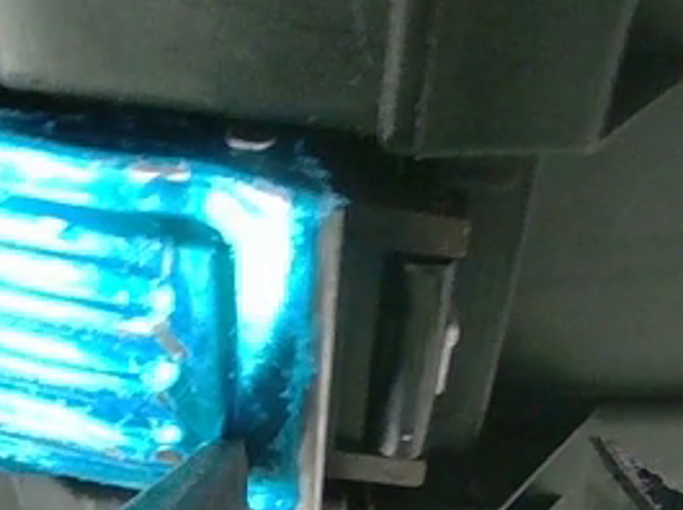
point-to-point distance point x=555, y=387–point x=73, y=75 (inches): 4
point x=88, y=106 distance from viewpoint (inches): 5
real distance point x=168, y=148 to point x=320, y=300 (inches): 1
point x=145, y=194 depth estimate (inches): 5
